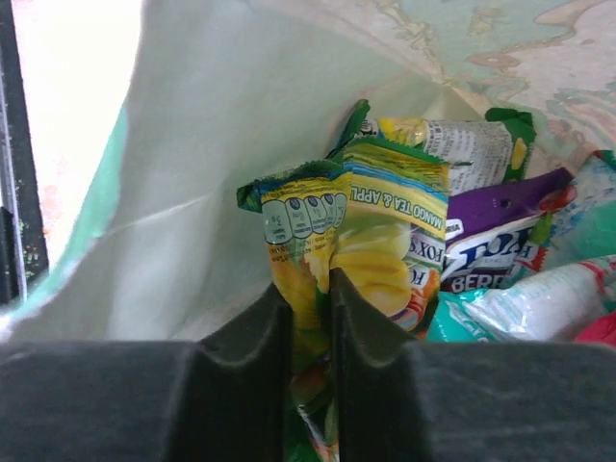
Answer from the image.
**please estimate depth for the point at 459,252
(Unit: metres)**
0.186 meters

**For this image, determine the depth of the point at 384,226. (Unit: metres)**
0.151 meters

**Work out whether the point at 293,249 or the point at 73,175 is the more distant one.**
the point at 73,175

